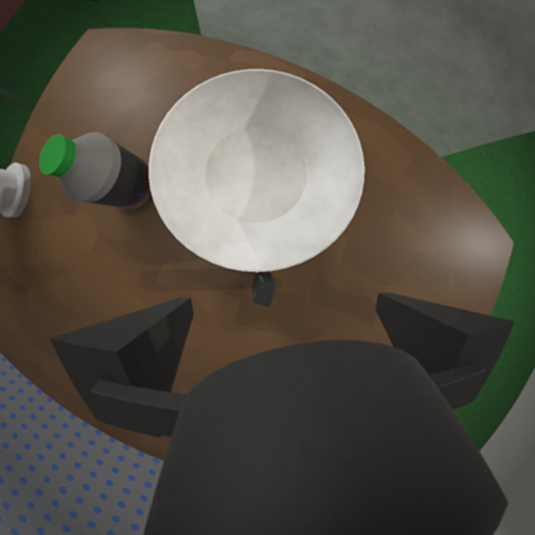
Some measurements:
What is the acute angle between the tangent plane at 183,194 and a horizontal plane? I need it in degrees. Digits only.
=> 46
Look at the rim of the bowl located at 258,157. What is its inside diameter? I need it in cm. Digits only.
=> 20
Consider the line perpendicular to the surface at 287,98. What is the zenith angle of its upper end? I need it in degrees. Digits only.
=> 52
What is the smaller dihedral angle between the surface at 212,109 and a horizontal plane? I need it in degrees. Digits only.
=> 49
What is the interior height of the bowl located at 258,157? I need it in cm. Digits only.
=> 6
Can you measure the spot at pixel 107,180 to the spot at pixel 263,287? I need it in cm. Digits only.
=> 16
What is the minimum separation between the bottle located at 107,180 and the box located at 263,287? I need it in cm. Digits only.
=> 15
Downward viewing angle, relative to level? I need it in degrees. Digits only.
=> 80
